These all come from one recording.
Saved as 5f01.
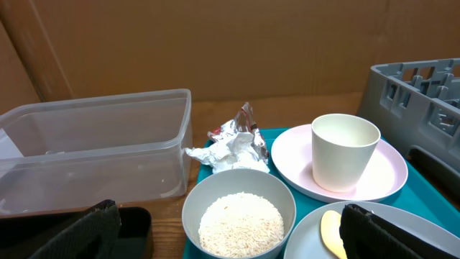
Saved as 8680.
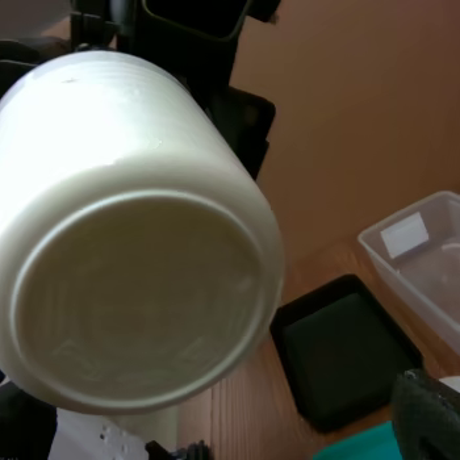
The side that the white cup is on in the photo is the left.
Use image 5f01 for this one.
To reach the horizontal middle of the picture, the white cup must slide left.
